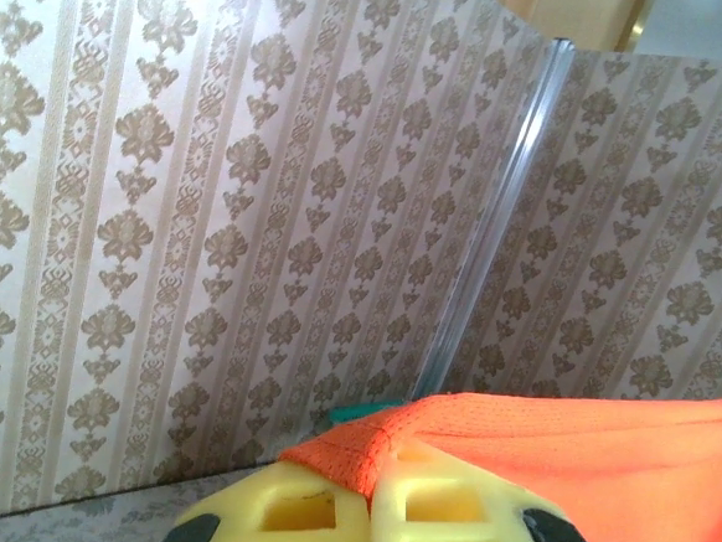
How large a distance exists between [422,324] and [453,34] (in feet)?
1.885

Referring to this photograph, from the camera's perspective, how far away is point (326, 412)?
99.8 cm

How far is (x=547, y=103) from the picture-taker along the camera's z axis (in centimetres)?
96.7

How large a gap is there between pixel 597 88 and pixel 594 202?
0.215 metres

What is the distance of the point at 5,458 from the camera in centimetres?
64.7

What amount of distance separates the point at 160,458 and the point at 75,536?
158mm

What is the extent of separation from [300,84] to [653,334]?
69.2cm

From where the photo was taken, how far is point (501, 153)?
99.9 cm

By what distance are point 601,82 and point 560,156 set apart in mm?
147

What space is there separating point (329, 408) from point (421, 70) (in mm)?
669

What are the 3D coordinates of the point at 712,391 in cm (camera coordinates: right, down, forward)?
(54.0, 18.5, 73.0)

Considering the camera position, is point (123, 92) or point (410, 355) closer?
point (123, 92)

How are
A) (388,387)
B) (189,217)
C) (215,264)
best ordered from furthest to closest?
(388,387) > (215,264) > (189,217)

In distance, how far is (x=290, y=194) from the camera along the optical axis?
2.464ft

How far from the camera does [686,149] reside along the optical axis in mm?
788

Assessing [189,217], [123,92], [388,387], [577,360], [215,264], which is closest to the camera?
[123,92]

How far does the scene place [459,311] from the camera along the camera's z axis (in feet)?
3.585

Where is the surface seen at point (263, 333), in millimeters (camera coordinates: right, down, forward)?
(-166, 106, 824)

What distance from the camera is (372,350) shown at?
1005mm

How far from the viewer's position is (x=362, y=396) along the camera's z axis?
41.16 inches

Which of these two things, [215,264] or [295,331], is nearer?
[215,264]

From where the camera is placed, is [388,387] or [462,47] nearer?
[462,47]

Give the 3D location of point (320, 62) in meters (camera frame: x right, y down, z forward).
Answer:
(-0.058, -0.298, 0.696)
